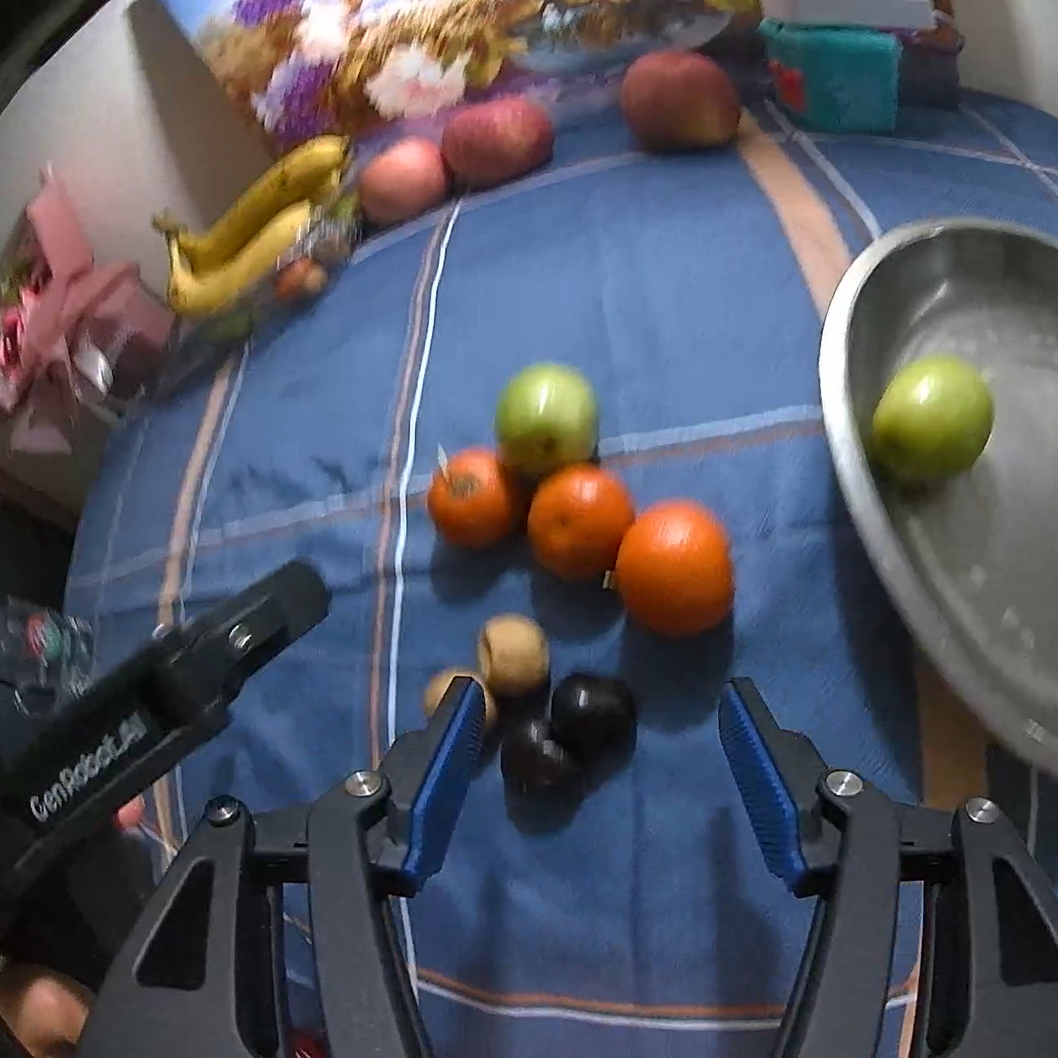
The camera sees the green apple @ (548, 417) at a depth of 15 centimeters.
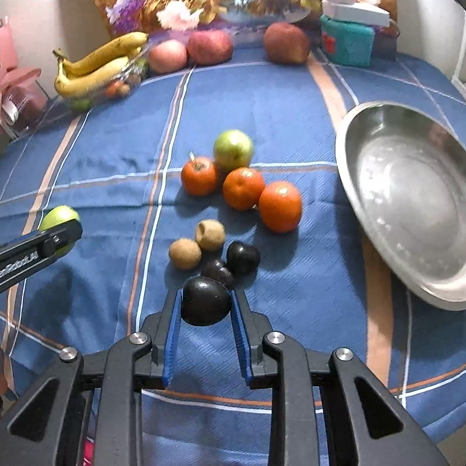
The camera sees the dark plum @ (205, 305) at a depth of 12 centimeters.
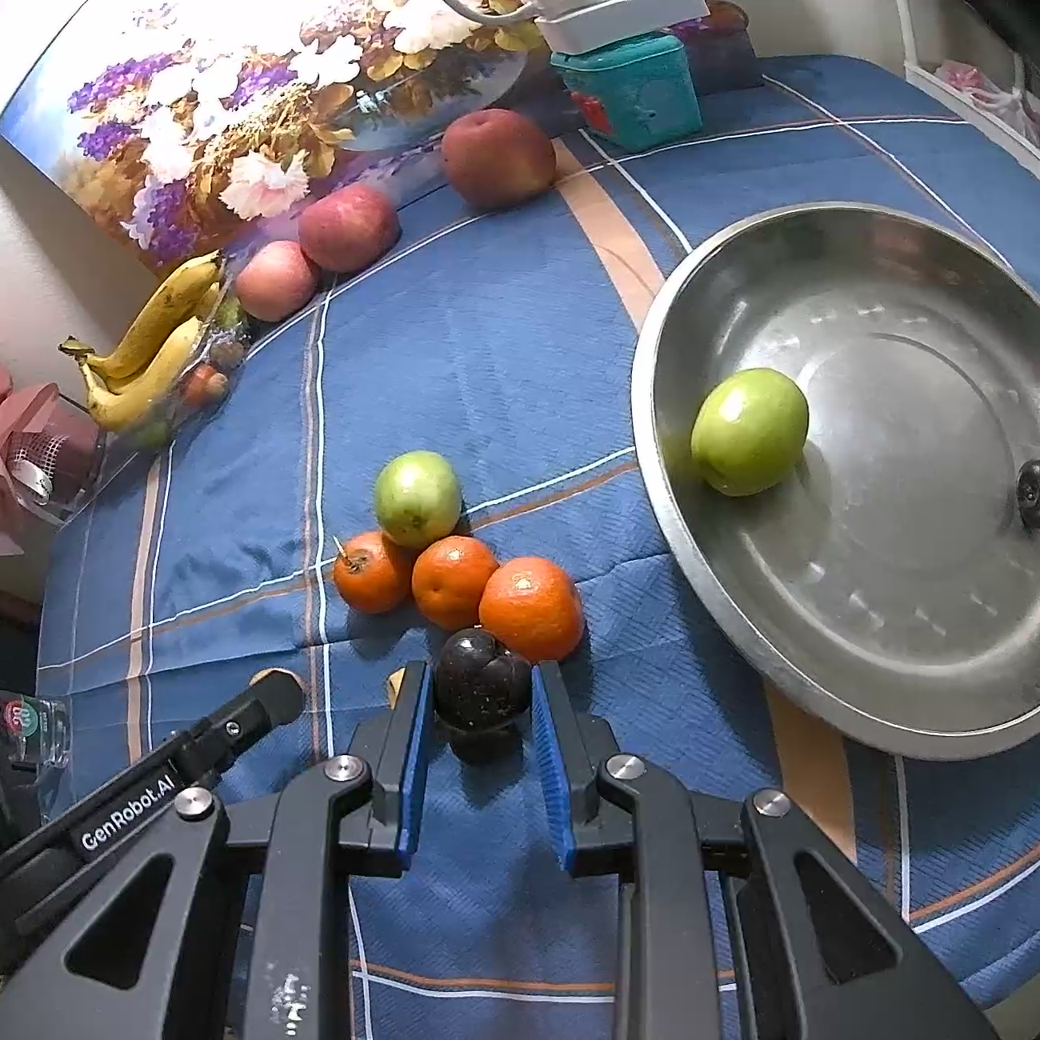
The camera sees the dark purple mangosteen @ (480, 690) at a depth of 12 centimeters.
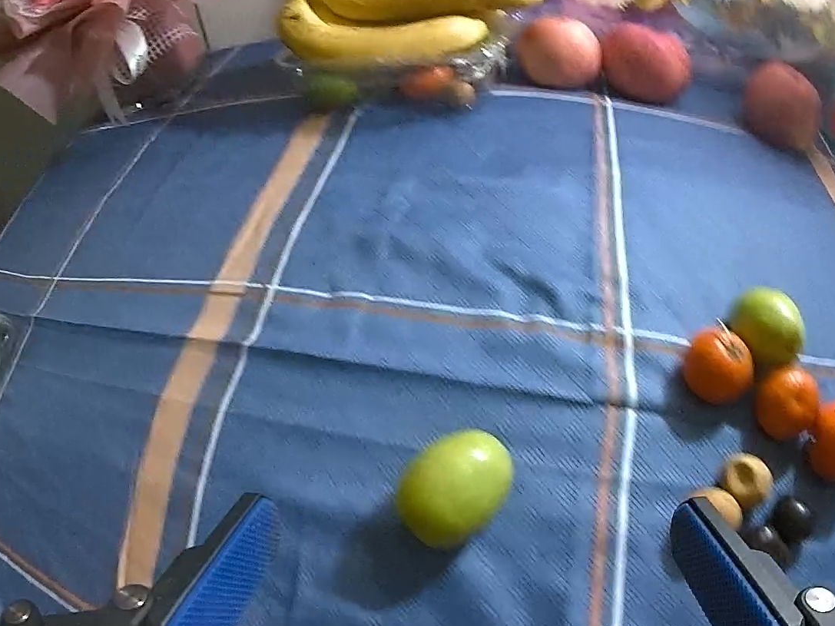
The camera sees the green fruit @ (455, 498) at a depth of 17 centimeters.
